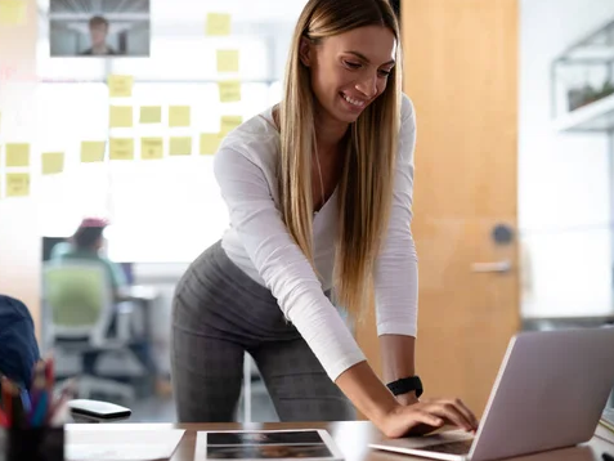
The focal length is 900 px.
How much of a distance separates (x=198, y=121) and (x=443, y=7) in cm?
99

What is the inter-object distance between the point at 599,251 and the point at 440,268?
608mm

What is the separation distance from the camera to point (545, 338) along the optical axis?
104 centimetres

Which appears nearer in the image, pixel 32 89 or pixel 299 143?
pixel 299 143

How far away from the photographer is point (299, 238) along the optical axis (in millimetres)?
1549

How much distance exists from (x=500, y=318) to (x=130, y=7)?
1.78 metres

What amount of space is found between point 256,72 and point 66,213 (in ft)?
2.88

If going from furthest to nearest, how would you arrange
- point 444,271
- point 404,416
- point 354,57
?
1. point 444,271
2. point 354,57
3. point 404,416

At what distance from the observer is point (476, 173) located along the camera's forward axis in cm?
329

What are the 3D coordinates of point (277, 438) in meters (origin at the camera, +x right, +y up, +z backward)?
(-0.04, -0.28, -1.20)

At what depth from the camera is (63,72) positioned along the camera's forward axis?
3319mm

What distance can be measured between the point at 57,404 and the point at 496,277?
8.69ft

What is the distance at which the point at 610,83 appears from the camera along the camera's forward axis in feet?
11.0

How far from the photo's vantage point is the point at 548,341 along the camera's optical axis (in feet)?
3.43

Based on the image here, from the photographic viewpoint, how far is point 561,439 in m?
1.17

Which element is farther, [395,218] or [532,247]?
[532,247]

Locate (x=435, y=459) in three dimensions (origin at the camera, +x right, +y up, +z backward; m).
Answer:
(0.16, -0.28, -1.10)

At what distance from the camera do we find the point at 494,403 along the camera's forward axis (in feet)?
3.36

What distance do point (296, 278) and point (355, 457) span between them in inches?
14.5

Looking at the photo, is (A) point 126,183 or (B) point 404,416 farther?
(A) point 126,183

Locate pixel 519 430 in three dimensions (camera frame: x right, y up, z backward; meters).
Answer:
(0.26, -0.24, -1.10)

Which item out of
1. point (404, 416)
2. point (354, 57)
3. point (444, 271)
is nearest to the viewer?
point (404, 416)

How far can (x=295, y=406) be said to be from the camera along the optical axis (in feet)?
5.83
